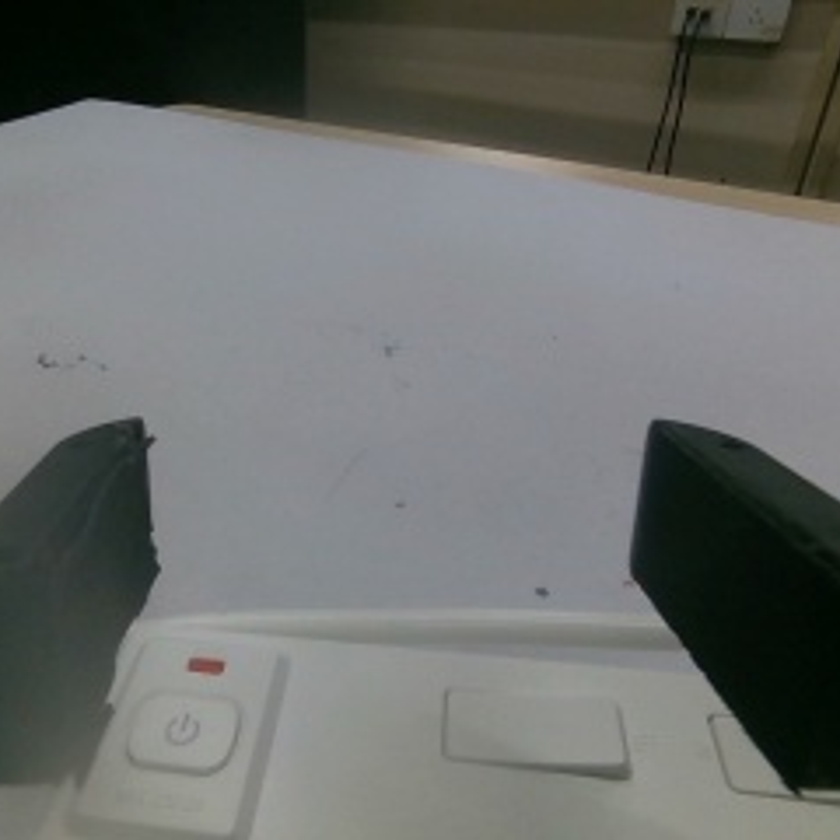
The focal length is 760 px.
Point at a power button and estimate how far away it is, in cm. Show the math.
Position in the image: (183, 726)
Edge pixels: (132, 730), (237, 739)
Span in the image = √((237 - 132)² + (739 - 730)²) = 105 px
Actual span ≈ 1.8 cm
Depth = focal length × actual span / span in the image = 760 × 1.8 / 105 = 13.0 cm
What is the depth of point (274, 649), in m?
0.14
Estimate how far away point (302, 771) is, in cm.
12.2
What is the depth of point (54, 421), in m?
0.25
